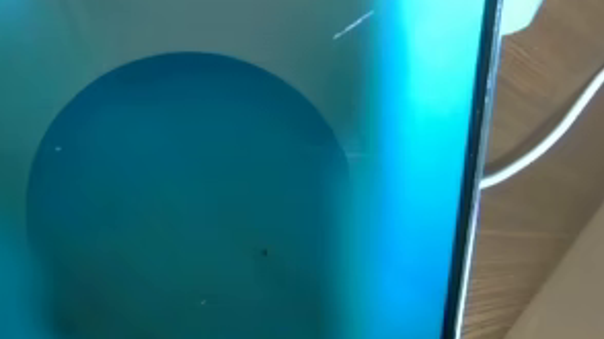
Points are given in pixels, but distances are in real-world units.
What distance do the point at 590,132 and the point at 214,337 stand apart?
635 millimetres

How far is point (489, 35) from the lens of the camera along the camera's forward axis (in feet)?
0.265

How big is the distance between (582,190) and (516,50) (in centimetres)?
31.3

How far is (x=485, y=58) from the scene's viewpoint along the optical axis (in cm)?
8.1

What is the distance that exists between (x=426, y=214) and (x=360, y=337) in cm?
1.8

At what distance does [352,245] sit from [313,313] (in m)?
0.010

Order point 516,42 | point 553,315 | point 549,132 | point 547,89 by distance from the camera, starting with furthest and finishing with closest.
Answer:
point 553,315 → point 549,132 → point 547,89 → point 516,42

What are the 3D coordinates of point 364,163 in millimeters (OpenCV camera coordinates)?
(7, -1, 81)

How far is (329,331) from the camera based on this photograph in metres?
0.086

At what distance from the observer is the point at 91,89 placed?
0.073m

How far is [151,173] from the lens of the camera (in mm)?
77

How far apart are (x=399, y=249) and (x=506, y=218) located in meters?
0.574

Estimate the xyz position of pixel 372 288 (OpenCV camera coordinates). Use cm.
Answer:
(0.8, 1.5, 8.5)

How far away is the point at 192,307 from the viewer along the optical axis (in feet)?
0.270

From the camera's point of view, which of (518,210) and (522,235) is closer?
(518,210)

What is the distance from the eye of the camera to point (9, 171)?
7.3 cm

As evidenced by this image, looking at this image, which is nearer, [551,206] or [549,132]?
[549,132]

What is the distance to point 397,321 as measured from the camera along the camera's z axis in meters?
0.087

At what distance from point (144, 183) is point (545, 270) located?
0.796 m

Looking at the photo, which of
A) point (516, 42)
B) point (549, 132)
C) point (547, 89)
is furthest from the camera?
point (549, 132)

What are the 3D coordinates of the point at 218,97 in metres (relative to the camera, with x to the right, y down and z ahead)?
(-0.010, -0.008, 0.076)

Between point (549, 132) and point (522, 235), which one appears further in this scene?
point (522, 235)

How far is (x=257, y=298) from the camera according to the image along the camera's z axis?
3.29 inches
